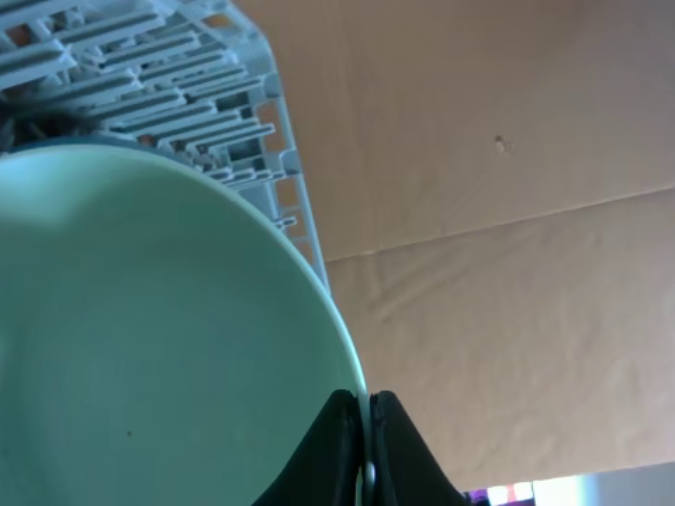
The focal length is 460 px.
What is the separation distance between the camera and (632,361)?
0.637m

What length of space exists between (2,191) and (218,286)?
0.056 meters

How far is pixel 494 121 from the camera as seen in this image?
0.619 metres

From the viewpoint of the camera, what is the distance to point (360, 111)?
0.643m

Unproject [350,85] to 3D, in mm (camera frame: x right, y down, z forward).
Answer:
(19, -236, 640)

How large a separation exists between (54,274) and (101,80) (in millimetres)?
179

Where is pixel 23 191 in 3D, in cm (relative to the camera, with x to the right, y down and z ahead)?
(-7.7, -1.5, 11.5)

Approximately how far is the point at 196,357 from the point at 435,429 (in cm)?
63.4

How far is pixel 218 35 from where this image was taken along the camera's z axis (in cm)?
48.2

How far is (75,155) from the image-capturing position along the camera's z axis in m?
0.109

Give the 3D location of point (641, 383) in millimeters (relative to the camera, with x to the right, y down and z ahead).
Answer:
(445, 190, 639)

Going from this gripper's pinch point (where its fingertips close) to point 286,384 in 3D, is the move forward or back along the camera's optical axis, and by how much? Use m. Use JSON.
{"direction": "forward", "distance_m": 0.035}

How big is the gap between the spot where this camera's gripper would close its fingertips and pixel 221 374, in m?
0.057

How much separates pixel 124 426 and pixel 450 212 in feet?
1.846

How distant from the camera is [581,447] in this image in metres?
0.665

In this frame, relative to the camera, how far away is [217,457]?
14.0cm

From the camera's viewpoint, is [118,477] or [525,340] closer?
[118,477]

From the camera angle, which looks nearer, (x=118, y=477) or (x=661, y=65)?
(x=118, y=477)

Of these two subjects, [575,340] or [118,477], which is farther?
[575,340]

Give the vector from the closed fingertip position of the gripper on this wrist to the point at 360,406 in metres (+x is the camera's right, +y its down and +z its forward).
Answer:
(0.001, -0.003, -0.005)

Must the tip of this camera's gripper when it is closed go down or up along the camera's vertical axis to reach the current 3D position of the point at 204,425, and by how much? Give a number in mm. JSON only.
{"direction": "down", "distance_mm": 19}

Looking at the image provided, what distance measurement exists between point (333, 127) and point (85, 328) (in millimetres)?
553

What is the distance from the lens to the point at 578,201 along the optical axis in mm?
618

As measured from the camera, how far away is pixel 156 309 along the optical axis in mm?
138

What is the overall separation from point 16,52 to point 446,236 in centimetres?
53.4
